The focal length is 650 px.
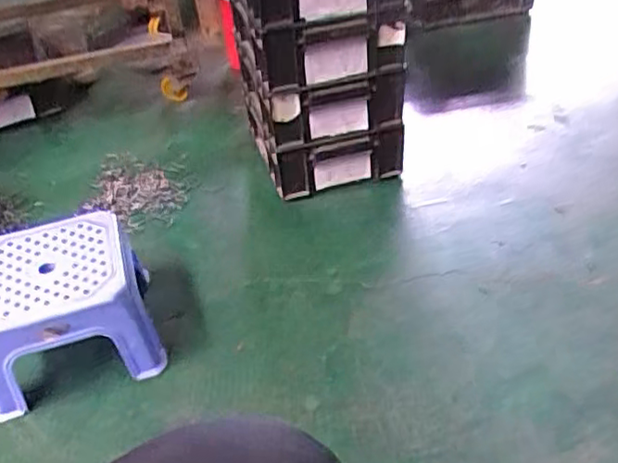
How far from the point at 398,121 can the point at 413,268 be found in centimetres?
25.6

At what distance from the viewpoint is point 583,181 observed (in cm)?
115.5

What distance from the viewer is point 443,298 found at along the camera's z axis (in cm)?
97.2

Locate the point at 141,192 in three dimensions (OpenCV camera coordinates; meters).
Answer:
(-0.319, -0.075, 1.231)

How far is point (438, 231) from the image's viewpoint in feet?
3.604

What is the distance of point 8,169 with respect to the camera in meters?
1.391

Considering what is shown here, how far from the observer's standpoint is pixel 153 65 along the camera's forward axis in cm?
146.1

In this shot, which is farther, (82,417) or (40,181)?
(40,181)

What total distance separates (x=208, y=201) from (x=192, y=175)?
0.060 m

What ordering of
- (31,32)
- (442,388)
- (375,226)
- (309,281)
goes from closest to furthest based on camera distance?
(442,388)
(309,281)
(375,226)
(31,32)

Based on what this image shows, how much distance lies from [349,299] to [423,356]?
0.152m

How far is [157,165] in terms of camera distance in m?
1.293

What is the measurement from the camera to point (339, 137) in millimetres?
1162

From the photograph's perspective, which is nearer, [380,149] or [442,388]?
[442,388]

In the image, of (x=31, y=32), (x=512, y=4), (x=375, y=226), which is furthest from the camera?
(x=31, y=32)

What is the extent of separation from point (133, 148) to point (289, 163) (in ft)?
1.229

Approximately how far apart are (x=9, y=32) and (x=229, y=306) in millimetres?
1340

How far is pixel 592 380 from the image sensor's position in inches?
33.24

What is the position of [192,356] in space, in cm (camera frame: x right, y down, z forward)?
(-16.7, 17.9, 92.7)

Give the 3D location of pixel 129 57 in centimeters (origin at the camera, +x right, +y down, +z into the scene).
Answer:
(-41.0, -39.6, 147.7)

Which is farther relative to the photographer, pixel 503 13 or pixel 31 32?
pixel 31 32

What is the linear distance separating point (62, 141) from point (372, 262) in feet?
2.466

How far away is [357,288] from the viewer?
1015mm
